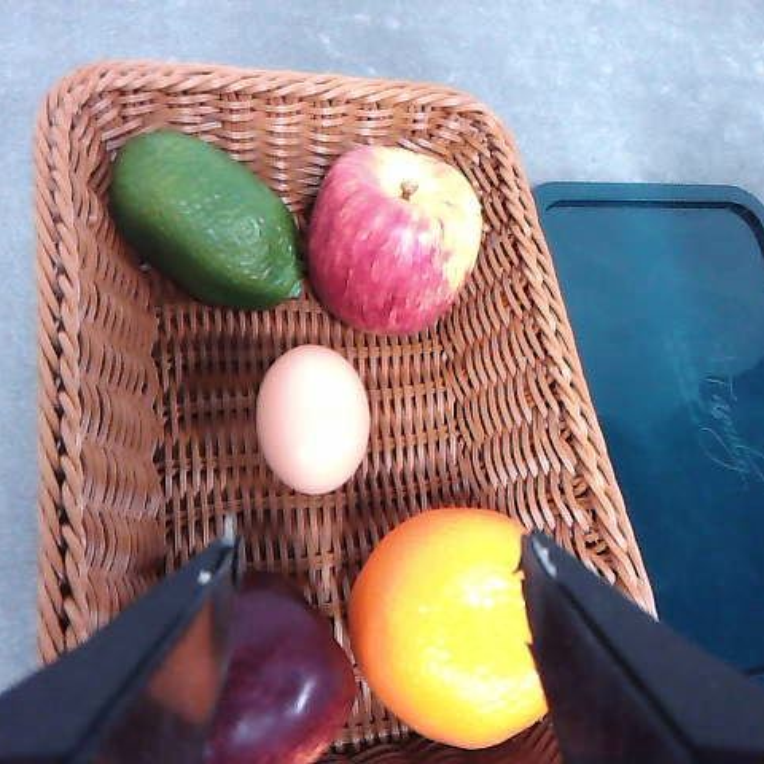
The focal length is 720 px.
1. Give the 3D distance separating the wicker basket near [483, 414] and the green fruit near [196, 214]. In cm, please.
About 14.3 centimeters apart.
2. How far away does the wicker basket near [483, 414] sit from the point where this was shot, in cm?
Roughly 31.3 centimeters from the viewpoint.
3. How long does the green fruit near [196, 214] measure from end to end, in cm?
Roughly 8.5 centimeters.
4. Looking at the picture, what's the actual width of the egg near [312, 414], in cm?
Somewhere near 4.3 centimeters.
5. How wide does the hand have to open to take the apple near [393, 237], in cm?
It measures about 6.6 centimeters.
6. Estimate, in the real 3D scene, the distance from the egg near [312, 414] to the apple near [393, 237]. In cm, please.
About 7.2 centimeters, straight-line.
